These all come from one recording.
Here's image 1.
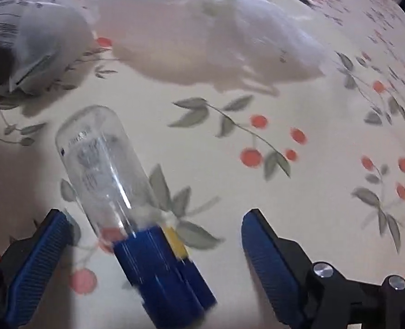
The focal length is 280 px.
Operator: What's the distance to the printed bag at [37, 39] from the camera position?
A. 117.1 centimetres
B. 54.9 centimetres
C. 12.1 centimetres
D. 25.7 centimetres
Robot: C.
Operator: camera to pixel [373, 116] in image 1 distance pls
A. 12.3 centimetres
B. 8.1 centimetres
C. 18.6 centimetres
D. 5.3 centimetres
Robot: C.
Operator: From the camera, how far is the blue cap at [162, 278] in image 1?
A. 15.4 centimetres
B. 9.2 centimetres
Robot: B.
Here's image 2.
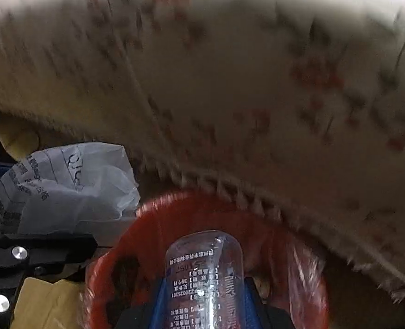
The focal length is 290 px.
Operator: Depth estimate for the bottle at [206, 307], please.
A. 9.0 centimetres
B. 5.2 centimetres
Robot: A.
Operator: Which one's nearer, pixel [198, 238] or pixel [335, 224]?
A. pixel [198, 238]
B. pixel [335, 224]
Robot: A.
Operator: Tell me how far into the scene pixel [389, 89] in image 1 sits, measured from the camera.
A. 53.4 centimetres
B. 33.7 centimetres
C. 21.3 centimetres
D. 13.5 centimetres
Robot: C.
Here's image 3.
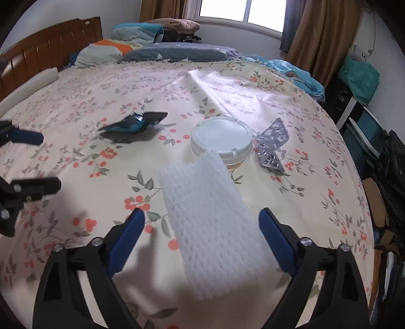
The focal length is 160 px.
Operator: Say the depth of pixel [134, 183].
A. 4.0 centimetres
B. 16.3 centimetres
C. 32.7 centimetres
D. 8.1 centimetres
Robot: B.
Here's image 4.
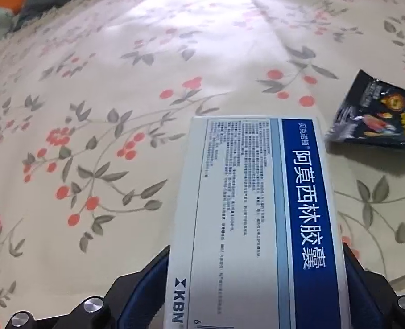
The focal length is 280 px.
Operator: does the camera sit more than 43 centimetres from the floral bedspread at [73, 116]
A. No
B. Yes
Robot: A.
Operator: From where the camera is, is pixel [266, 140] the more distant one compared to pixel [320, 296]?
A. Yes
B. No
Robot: A.
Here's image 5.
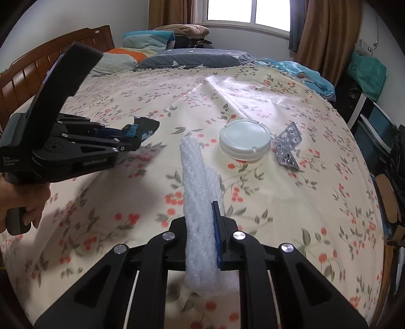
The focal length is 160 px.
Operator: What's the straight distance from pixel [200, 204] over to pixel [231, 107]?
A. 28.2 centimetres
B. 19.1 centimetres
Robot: A.
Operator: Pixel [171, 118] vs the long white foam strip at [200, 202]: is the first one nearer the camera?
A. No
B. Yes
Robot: A.
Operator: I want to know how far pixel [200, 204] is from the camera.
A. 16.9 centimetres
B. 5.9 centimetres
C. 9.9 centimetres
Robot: C.
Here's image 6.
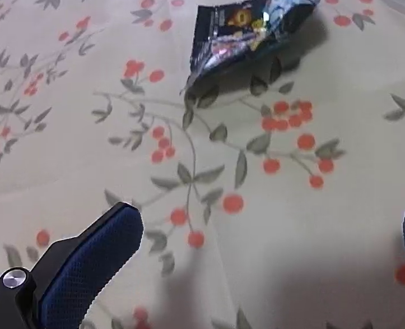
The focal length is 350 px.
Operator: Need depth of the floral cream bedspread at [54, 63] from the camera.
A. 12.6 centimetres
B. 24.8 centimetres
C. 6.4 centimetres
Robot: B.
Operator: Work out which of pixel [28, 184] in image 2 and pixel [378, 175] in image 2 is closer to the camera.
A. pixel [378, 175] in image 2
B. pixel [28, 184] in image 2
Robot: B.
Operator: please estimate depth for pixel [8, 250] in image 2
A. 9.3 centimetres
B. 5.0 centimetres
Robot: A.
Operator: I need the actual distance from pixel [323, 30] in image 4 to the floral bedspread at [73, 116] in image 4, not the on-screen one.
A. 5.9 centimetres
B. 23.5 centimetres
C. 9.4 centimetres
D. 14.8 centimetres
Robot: B.
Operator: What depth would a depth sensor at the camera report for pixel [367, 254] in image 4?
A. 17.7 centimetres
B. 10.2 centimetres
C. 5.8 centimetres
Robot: B.
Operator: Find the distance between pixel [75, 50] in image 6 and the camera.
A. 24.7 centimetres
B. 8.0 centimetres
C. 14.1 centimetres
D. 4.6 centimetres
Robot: A.
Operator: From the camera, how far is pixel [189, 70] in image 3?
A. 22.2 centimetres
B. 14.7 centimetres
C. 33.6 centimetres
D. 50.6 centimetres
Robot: D.
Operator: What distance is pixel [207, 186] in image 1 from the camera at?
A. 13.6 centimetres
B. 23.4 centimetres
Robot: A.
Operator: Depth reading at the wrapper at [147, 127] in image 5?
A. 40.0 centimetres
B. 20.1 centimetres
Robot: B.
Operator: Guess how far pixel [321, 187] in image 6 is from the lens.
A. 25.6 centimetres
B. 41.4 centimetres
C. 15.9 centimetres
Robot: C.
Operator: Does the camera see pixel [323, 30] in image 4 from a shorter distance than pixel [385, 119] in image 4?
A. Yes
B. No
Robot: B.
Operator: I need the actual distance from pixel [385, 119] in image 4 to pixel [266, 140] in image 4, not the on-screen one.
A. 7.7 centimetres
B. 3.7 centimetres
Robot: A.
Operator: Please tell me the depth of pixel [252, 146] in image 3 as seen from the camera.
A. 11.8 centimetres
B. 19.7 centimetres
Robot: B.
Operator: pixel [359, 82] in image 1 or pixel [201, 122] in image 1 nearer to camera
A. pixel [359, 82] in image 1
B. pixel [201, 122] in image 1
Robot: B.
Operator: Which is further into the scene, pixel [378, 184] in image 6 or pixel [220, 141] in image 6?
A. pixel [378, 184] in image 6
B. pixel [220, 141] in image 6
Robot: B.
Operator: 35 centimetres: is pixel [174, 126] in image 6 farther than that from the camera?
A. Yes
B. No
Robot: B.
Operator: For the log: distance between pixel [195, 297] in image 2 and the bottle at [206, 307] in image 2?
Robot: 0.6 centimetres
